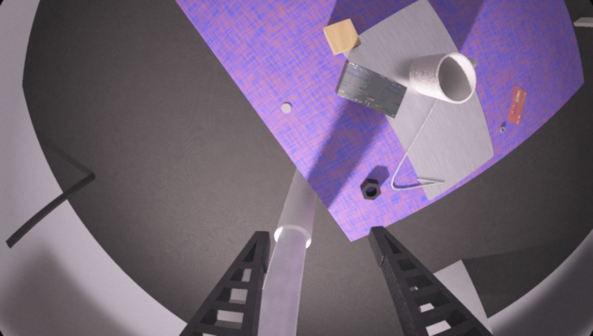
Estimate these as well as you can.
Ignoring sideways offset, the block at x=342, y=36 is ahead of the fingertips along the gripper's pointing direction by 26.3 cm.
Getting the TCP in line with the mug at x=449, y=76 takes 25.9 cm to the right and 9.2 cm up.
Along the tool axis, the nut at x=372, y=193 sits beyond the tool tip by 28.9 cm.
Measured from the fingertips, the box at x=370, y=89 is 24.4 cm away.
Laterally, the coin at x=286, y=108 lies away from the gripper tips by 2.6 cm to the left.
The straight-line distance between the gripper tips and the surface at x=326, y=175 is 34.3 cm.
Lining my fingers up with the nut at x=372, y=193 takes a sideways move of 15.1 cm to the right.
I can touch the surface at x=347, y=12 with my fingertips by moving 8.2 cm to the right, 18.7 cm up and 30.6 cm forward.
